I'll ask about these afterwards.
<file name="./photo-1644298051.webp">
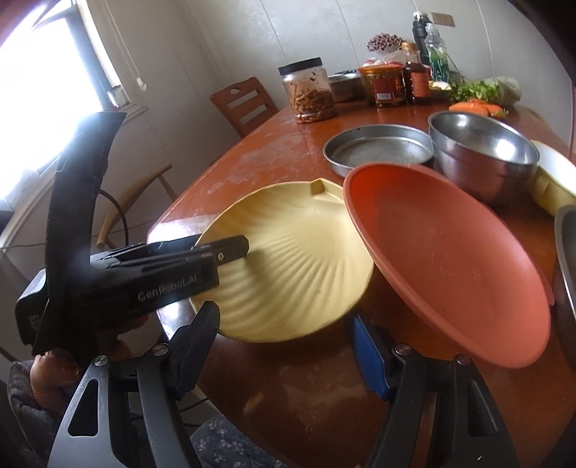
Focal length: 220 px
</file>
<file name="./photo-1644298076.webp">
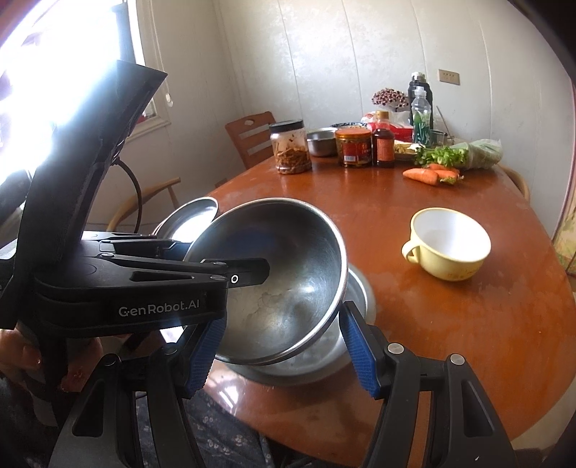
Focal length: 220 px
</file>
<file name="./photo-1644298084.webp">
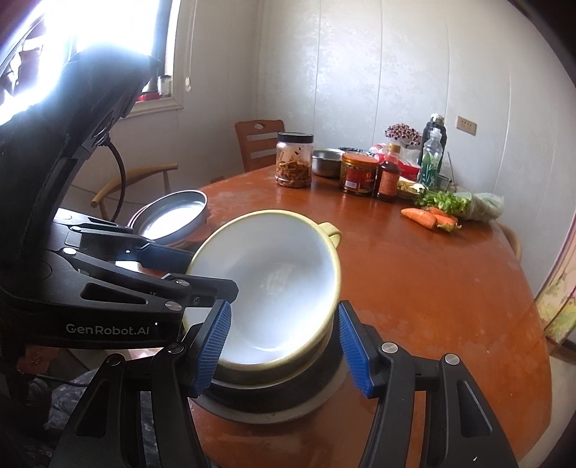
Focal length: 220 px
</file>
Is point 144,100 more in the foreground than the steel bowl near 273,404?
no

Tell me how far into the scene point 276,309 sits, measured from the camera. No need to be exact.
165 millimetres

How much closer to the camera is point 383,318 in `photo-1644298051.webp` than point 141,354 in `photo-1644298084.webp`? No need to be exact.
48 millimetres

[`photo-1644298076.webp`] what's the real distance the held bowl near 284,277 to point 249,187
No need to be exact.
426 millimetres

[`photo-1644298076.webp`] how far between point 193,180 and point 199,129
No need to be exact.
338 millimetres

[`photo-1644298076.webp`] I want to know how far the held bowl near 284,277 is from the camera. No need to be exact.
173 millimetres

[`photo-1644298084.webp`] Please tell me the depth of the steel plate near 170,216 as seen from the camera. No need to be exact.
356 millimetres

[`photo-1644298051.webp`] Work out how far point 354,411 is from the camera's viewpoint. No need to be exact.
88 millimetres

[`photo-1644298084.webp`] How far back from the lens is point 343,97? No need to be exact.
1079 millimetres

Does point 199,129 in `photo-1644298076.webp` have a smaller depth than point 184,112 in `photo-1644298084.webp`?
no

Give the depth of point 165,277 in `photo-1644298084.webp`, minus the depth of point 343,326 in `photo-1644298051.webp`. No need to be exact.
-25 millimetres

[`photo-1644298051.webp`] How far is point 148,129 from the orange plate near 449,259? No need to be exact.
1187 millimetres

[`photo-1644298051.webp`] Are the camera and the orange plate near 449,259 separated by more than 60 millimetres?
yes

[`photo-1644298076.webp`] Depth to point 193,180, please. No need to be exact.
1250 millimetres

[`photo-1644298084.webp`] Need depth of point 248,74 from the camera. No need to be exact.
1211 millimetres

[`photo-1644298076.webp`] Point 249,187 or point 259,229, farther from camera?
point 249,187

